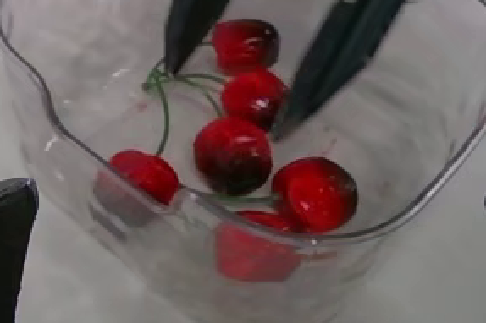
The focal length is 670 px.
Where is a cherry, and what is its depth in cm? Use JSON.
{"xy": [232, 158], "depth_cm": 25.6}
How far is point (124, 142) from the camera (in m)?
0.272
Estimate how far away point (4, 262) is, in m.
0.086
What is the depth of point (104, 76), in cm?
29.0
